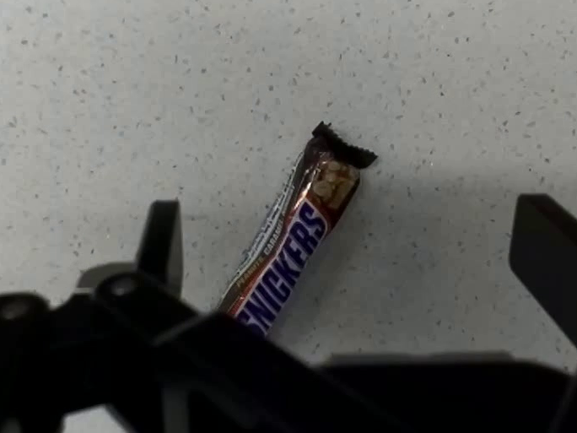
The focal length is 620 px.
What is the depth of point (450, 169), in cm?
32.2
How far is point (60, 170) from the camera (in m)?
0.309
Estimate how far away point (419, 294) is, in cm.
33.4
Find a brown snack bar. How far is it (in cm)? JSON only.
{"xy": [288, 251], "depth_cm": 29.7}
